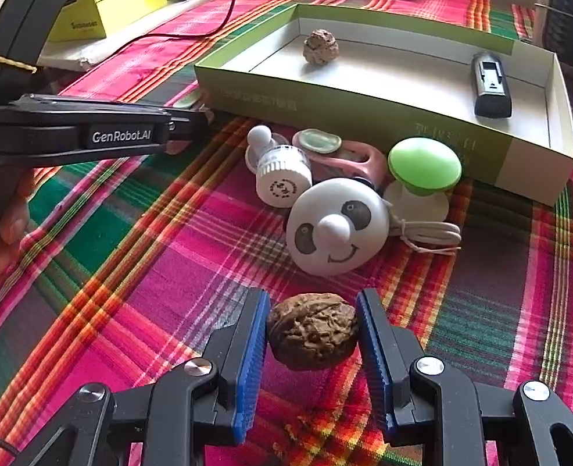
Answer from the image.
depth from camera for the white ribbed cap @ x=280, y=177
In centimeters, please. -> 16.3 cm
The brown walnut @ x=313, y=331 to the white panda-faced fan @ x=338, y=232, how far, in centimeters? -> 4.7 cm
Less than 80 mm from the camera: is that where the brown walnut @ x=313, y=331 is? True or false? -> false
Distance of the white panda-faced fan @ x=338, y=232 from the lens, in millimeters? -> 137 mm
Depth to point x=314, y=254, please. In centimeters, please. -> 14.5 cm
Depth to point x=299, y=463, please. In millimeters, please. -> 106 mm
